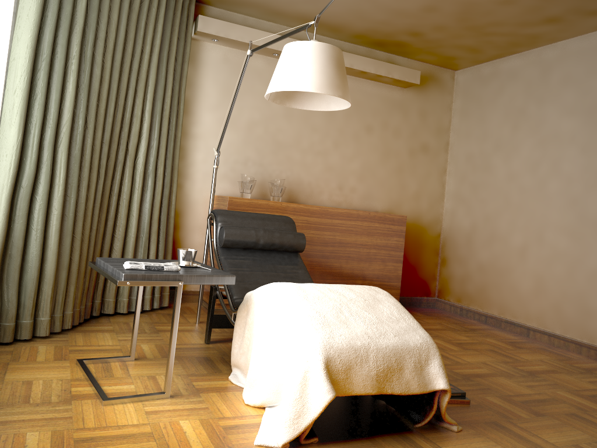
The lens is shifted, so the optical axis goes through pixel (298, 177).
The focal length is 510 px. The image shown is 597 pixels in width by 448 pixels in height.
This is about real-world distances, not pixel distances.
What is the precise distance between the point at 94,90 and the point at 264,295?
1686 millimetres

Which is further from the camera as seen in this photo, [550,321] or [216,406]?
[550,321]

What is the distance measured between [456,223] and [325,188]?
1434mm

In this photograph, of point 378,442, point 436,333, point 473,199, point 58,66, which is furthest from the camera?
point 473,199

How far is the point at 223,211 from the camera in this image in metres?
3.38

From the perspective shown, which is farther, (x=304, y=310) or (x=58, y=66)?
(x=58, y=66)

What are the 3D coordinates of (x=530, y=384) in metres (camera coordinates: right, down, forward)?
(1.33, 1.18, 2.94)

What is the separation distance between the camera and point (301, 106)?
2877 millimetres

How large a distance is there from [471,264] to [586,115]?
1.70 metres

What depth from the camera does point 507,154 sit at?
4.68 meters

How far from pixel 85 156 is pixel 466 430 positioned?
2480mm

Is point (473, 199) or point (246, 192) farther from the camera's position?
point (473, 199)

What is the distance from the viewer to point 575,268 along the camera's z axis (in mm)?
3948

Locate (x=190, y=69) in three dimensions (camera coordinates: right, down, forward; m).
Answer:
(-0.89, -0.90, 4.26)

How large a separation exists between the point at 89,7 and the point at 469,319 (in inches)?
160

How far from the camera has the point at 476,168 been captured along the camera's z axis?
16.5 ft

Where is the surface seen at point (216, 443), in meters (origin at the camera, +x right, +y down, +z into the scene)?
(-0.29, 0.94, 1.83)

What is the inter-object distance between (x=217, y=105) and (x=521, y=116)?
268cm

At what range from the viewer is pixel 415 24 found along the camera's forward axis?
14.0ft

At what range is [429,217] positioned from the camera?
17.3 ft

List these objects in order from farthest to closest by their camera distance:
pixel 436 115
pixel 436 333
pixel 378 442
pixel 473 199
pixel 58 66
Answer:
pixel 436 115
pixel 473 199
pixel 436 333
pixel 58 66
pixel 378 442

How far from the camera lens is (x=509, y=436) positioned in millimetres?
2156

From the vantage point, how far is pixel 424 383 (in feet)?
6.70
